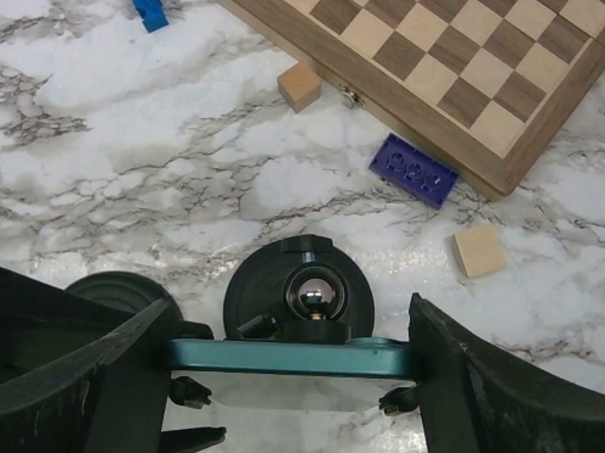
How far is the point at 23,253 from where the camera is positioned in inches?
14.96

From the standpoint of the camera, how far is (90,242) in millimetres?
380

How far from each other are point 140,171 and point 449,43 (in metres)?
0.262

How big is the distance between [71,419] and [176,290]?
29.6cm

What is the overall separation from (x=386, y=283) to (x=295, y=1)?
231mm

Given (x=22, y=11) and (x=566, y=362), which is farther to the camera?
(x=22, y=11)

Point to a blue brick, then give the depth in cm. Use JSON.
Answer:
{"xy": [412, 172], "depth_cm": 37.5}

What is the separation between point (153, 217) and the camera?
382 millimetres

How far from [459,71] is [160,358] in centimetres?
32.8

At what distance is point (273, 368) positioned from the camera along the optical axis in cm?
11.6

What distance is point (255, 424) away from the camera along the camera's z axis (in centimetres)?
35.4

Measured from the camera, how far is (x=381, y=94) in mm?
367

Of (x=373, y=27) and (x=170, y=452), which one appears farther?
(x=373, y=27)

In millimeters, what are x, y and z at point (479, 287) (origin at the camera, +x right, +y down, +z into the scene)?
(137, 48, 365)

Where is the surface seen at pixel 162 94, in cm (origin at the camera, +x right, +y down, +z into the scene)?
(-11.4, -10.8, 39.8)

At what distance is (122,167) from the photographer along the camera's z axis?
1.276 ft

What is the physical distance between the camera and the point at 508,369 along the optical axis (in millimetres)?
87

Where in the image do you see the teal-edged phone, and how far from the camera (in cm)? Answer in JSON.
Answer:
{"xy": [239, 357], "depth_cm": 11.7}
